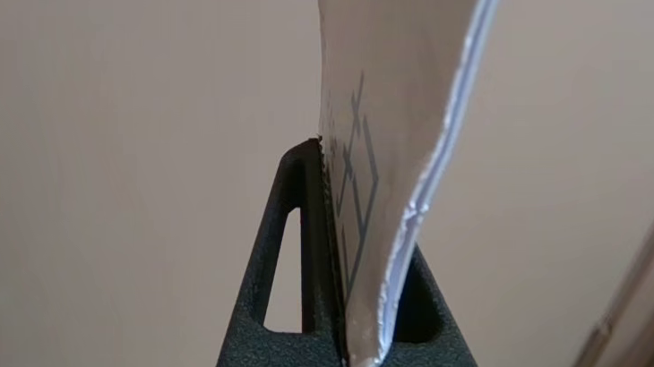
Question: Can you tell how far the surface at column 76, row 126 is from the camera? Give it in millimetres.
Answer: Roughly 471 mm.

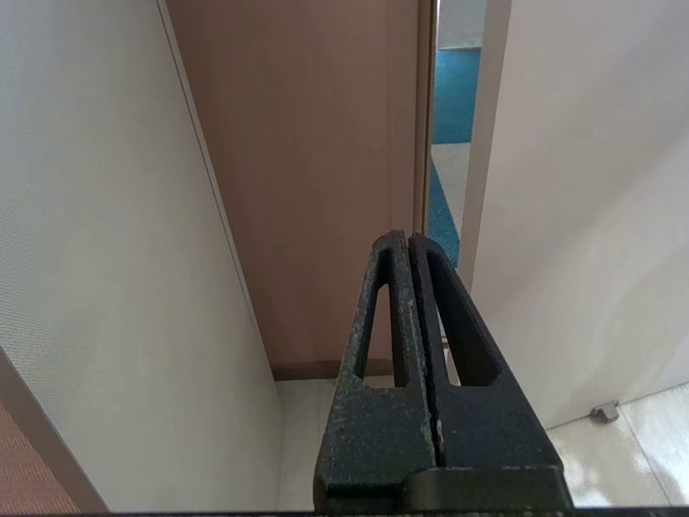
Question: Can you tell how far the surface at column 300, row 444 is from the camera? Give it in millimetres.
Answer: Roughly 884 mm.

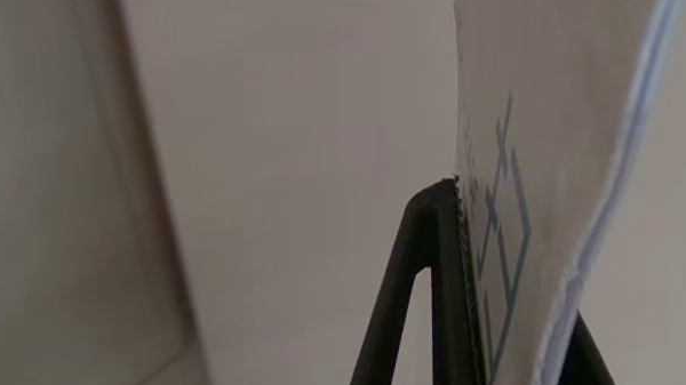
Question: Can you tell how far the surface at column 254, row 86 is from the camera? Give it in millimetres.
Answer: Roughly 394 mm.

